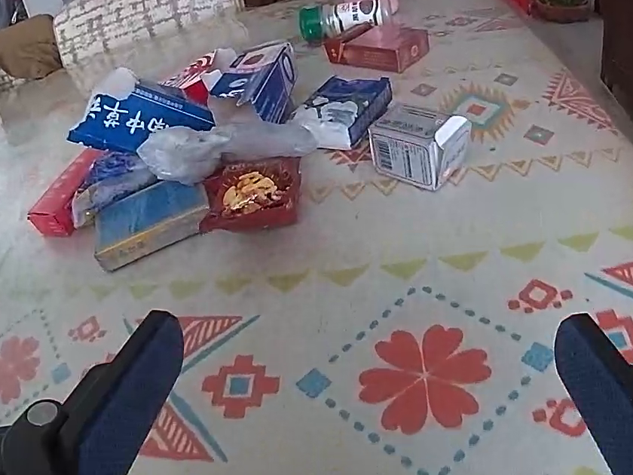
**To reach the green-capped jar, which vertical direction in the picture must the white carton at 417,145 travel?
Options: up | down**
up

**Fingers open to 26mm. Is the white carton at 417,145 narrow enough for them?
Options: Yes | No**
No

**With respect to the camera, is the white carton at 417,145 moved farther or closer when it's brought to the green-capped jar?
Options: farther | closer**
farther

